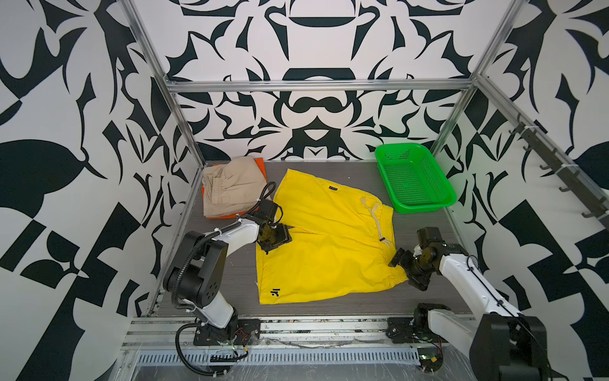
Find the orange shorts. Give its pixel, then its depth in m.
(260, 161), 1.242 m
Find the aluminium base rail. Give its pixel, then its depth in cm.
(140, 334), 76.6 cm
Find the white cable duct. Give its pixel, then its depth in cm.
(391, 355), 71.6 cm
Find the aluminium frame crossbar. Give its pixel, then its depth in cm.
(264, 85), 97.1 cm
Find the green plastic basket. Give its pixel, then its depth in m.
(413, 180), 1.162 m
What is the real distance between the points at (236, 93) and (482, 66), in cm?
95.6
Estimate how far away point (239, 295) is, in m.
0.835
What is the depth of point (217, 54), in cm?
88.1
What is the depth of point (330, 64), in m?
0.910
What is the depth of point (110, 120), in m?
0.699
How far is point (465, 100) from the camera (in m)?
1.002
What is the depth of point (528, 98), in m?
0.732
